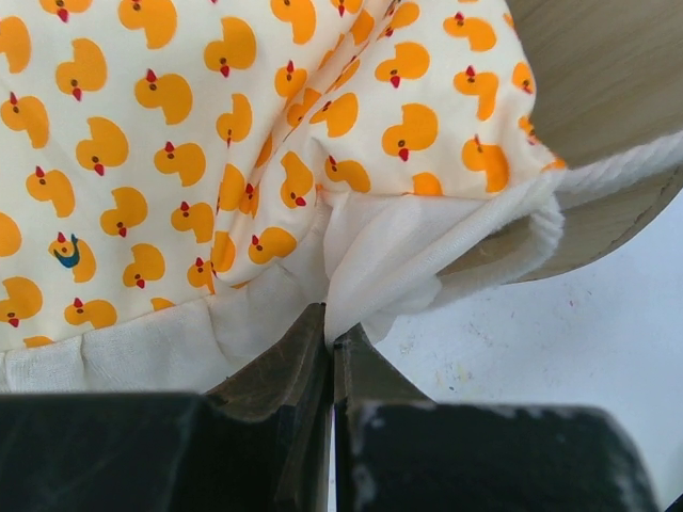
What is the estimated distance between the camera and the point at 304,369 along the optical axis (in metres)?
0.091

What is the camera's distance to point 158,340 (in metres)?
0.176

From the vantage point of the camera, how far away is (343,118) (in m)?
0.135

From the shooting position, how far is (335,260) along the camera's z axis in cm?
14.6

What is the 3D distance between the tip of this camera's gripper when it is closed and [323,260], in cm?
2.1

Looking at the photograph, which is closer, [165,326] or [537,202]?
[537,202]

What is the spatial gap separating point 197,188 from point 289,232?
0.037 metres

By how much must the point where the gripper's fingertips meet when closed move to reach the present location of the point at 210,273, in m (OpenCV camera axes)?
(-0.047, -0.012, 0.027)

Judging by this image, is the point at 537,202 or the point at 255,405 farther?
the point at 537,202

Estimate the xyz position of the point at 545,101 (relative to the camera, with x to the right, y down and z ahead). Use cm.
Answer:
(9.6, -7.2, 21.5)

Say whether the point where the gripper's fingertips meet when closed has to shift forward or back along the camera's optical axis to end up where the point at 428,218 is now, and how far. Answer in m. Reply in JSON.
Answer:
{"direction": "back", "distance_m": 0.021}

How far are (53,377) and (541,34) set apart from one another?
0.247 m

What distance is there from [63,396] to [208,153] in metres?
0.132

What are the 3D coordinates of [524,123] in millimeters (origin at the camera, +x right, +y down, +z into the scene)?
(52, -38, 131)

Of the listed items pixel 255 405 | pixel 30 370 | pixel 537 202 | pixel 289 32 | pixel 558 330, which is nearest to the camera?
pixel 255 405

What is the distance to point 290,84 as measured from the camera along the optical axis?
5.80 inches

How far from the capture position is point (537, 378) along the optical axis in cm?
39.4

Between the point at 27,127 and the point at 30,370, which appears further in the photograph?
the point at 30,370

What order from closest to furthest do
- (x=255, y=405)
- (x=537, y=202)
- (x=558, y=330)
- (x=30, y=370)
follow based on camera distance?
(x=255, y=405) < (x=537, y=202) < (x=30, y=370) < (x=558, y=330)

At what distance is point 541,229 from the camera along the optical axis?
12.4cm

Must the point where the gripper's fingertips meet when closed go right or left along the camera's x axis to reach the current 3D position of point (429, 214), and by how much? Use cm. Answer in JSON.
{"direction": "right", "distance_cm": 2.7}

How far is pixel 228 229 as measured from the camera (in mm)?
167

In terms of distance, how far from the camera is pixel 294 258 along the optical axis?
162mm

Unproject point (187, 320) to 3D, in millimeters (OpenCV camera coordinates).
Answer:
(-59, 25, 177)

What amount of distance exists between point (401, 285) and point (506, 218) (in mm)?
32

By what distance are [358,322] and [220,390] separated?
0.051 metres

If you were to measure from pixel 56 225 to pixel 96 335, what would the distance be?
0.042 metres
